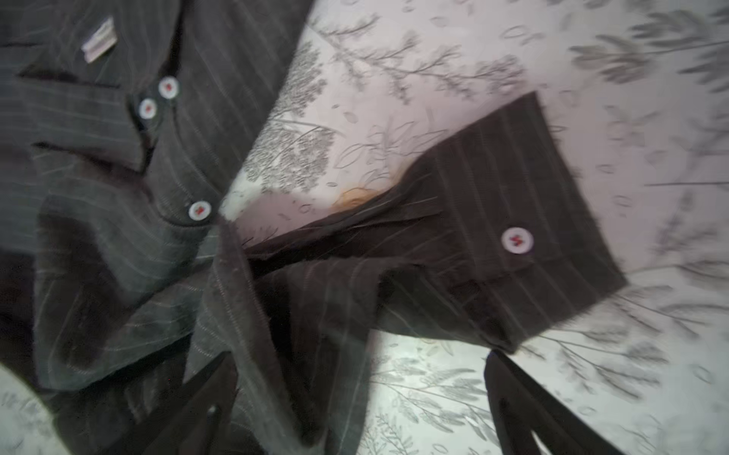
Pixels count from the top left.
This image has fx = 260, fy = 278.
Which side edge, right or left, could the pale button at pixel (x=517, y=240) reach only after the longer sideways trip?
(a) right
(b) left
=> (b) left
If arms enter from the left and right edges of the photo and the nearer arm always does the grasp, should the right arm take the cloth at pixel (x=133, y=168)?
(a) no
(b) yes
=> (a) no
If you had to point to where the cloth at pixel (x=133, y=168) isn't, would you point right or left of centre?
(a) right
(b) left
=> (a) right
